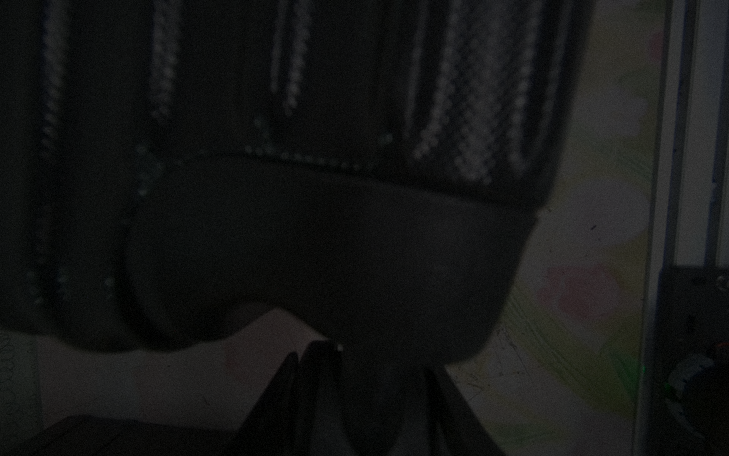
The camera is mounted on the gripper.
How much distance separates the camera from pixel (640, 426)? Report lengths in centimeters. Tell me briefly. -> 23.8 cm, roughly.
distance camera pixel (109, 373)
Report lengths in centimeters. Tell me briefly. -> It's about 33.3 cm away.
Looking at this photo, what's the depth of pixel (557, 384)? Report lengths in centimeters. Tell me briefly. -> It's 24.7 cm away.
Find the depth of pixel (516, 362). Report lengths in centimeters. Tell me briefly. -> About 25.2 cm.
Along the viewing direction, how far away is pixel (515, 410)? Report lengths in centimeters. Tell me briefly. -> Roughly 25.5 cm from the viewpoint.
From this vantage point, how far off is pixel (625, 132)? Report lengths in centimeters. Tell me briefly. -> About 22.3 cm from the camera.
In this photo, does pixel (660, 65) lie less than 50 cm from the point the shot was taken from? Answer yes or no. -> yes
